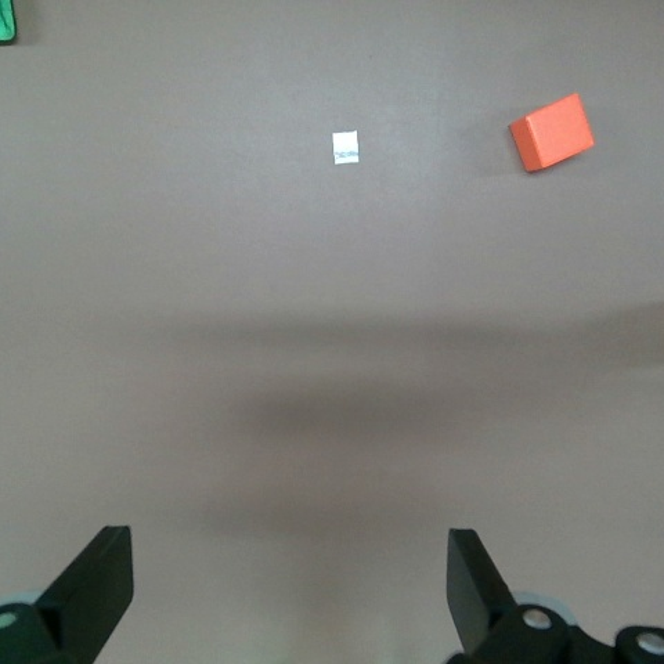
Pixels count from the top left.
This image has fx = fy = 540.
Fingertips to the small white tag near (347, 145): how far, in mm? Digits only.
446
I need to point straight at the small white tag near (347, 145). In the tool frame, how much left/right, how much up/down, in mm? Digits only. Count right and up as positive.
[32, 219]
